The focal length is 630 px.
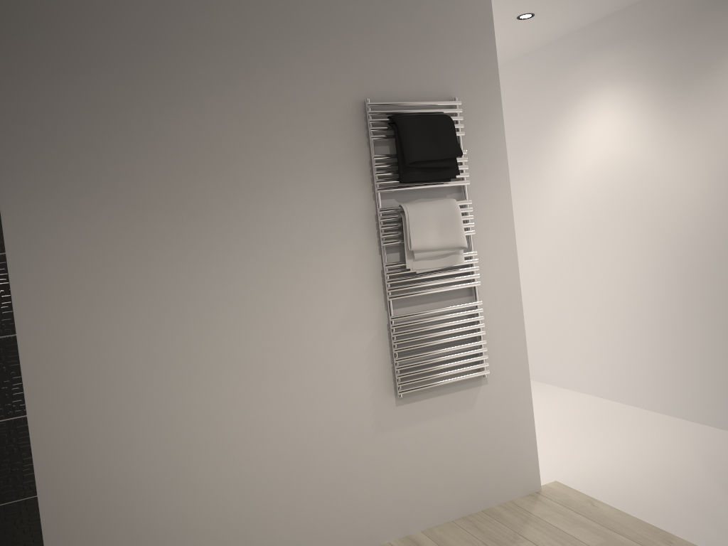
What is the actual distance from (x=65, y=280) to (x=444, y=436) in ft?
5.61

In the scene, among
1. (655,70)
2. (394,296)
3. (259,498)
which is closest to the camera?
(259,498)

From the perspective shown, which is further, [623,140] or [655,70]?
[623,140]

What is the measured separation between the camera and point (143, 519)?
231cm

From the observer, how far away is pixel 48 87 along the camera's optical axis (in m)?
2.20

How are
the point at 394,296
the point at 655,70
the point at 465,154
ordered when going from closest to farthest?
the point at 394,296, the point at 465,154, the point at 655,70

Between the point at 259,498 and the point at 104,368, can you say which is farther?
the point at 259,498

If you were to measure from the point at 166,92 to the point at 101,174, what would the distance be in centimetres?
39

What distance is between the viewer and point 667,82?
12.0 ft

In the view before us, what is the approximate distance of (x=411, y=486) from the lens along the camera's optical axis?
2768mm

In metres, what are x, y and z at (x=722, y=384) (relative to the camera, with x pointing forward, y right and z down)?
(3.56, 2.02, 0.75)

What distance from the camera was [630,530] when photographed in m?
2.59

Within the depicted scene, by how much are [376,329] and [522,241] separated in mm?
2633

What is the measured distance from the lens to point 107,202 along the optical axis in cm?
227

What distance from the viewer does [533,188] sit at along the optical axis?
482 centimetres

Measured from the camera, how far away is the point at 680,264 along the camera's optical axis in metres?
3.72

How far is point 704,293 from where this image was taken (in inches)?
142

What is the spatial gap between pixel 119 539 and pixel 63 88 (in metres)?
1.63

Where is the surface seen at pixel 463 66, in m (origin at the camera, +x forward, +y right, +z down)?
(2.91, 0.46, -0.86)

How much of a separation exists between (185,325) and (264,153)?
2.42ft

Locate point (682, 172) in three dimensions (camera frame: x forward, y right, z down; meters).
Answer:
(3.63, 1.84, -0.46)

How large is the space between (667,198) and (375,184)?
2.04 metres

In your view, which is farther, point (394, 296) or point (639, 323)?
point (639, 323)
